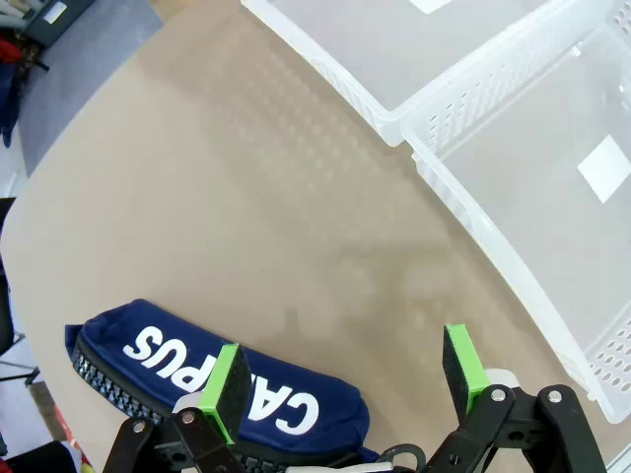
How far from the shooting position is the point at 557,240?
0.705ft

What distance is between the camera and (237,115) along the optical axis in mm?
278

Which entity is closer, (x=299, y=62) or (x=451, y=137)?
(x=451, y=137)

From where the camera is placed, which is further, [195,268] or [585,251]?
[195,268]

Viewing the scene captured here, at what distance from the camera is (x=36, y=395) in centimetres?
118.4

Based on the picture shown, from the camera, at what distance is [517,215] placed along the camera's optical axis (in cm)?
22.3

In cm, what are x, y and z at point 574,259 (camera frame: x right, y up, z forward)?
(18.5, -1.2, 21.1)

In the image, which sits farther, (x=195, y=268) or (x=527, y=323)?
(x=195, y=268)

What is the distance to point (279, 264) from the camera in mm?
258

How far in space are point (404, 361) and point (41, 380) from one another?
1771 millimetres

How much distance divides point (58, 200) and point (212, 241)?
212 millimetres

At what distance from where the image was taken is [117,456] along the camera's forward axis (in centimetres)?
7.7

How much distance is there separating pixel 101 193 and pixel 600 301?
0.441m

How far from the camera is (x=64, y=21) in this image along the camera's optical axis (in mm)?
1643

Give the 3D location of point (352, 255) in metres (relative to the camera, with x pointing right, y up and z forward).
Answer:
(0.025, -0.009, 0.248)

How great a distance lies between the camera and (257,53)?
28.1 centimetres

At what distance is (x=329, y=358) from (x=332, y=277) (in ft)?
0.188
